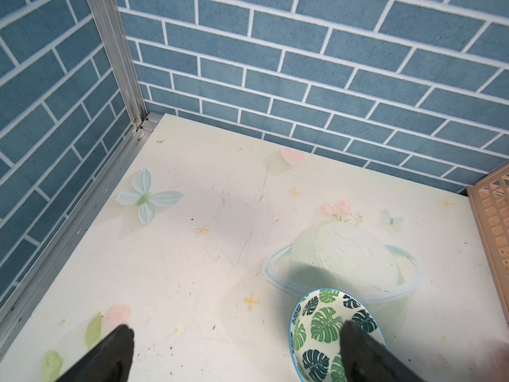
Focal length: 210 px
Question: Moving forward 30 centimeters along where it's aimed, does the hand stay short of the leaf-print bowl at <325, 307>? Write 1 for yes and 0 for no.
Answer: 0

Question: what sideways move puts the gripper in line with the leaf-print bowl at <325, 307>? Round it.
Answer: Looks like 12 centimeters to the right.

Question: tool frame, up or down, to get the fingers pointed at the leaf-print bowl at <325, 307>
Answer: You'd move down.

